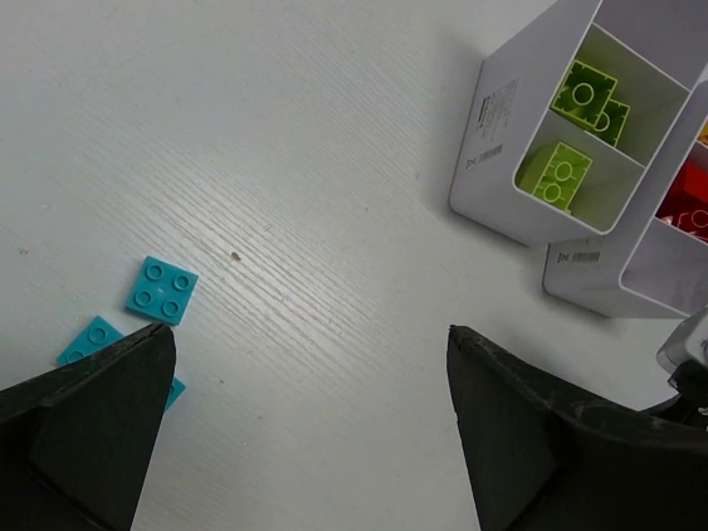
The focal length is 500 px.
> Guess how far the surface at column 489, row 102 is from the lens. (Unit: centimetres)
about 38.5 centimetres
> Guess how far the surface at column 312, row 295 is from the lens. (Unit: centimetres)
about 33.5 centimetres
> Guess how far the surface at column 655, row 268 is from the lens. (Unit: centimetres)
about 43.2 centimetres
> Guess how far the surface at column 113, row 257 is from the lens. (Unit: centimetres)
about 28.4 centimetres
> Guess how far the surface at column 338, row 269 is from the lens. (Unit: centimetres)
about 34.5 centimetres
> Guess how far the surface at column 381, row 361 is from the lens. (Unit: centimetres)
about 35.1 centimetres
